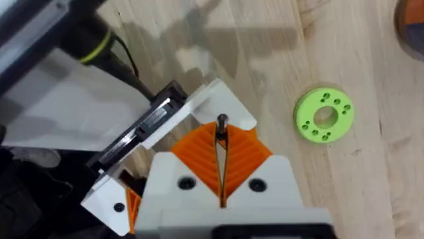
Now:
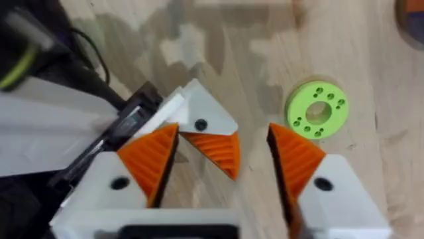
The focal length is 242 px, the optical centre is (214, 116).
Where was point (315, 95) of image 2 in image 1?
[322, 100]
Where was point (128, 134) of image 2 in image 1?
[158, 123]
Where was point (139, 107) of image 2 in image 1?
[169, 100]
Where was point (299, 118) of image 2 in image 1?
[308, 122]
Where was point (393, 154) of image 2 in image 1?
[397, 159]
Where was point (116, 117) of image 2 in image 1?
[149, 107]
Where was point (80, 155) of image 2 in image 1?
[114, 140]
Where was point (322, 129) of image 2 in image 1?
[329, 133]
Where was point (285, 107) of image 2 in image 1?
[293, 111]
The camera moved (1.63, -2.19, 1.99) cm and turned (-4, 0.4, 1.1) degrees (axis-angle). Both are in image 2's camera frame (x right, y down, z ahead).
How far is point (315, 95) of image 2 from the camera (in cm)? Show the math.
In image 1: (322, 100)
Lens distortion: small
With the camera's turn undone = (322, 100) rotated by (4, -0.4, -1.1) degrees = (320, 81)
Shift in y = 81 - 95 = -14 px
Pixels from centre = 81 - 116 = -35 px
Depth = (focal length * move down - pixels from centre * move ahead) / shift = (242 * (-2.19) - (-35) * 1.99) / (-14) = (-529.98 - (-69.65)) / (-14) = -460.33 / (-14) = 32.9 cm
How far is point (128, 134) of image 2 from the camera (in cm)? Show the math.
In image 1: (158, 123)
Lens distortion: small
With the camera's turn undone = (158, 123) rotated by (4, -0.4, -1.1) degrees = (156, 107)
Shift in x = 156 - 128 = 28 px
Pixels from centre = 156 - 214 = -58 px
Depth = (focal length * move right - pixels from centre * move ahead) / shift = (242 * 1.63 - (-58) * 1.99) / 28 = (394.46 - (-115.42)) / 28 = 509.88 / 28 = 18.2 cm
